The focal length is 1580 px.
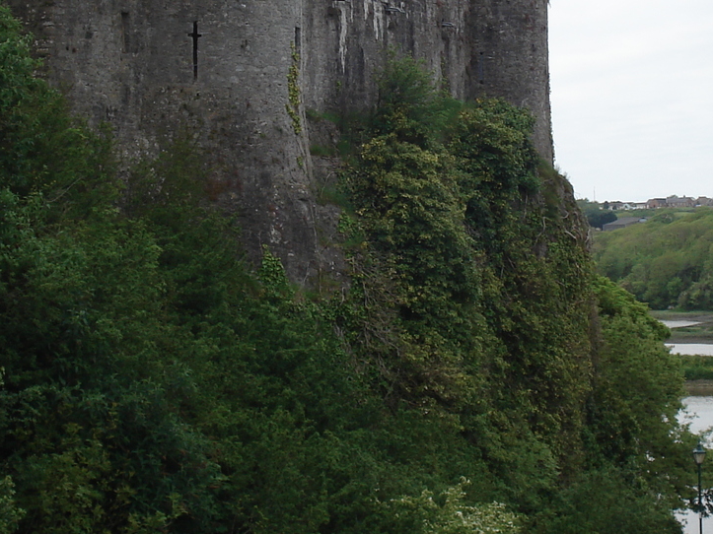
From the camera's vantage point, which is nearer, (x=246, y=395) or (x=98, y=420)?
(x=98, y=420)

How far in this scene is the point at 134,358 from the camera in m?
17.4

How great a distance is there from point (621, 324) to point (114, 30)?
1970 centimetres

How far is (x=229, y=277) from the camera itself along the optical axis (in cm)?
2176

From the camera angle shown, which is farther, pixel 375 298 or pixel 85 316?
pixel 375 298

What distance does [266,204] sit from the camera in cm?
2342

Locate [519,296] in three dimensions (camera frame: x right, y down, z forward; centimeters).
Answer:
(311, 55, 3022)

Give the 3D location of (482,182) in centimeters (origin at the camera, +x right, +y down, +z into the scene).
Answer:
(244, -162, 3040)

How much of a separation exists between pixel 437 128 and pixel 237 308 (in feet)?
29.2

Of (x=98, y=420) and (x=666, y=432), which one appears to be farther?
(x=666, y=432)

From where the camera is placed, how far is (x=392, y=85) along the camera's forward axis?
94.9ft

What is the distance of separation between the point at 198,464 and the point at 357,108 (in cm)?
1341

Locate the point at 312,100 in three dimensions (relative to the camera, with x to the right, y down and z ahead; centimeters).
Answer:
(-79, -296, 2791)

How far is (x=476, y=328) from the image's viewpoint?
88.6 ft

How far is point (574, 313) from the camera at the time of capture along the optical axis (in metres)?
32.4

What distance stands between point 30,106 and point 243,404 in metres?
4.46

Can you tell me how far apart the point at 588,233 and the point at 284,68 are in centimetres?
1480

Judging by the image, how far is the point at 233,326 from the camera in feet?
69.6

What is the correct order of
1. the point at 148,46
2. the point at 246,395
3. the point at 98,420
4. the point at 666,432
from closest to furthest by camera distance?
the point at 98,420
the point at 246,395
the point at 148,46
the point at 666,432

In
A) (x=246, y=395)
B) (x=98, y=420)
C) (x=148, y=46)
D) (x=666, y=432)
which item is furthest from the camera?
(x=666, y=432)

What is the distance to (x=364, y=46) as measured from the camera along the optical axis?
30.2m

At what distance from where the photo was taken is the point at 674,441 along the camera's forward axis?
36.7 meters

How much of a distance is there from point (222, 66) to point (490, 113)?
31.4 ft
